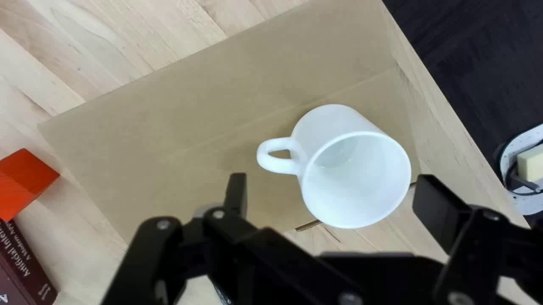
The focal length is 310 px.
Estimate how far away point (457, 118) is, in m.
0.395
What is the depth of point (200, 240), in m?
0.110
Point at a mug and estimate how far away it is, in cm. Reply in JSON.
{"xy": [349, 164], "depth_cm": 29.3}
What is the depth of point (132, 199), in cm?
31.2
